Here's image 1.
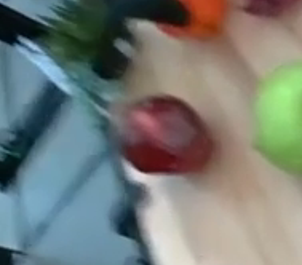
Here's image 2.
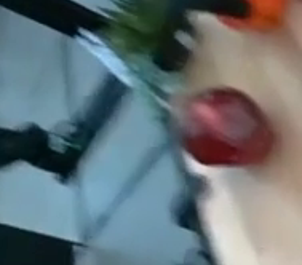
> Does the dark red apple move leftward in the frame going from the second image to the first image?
yes
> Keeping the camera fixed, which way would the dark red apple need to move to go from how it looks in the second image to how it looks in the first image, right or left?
left
